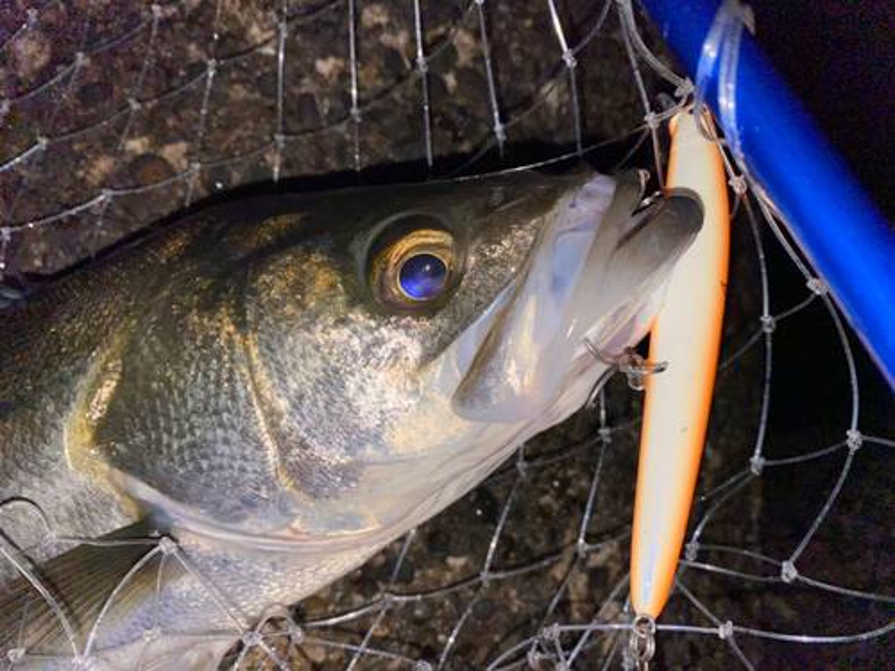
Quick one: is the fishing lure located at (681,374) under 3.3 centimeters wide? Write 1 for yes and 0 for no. 1
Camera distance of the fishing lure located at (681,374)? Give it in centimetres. Approx. 17.0 centimeters
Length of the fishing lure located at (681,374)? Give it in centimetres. Approx. 12.6 centimeters
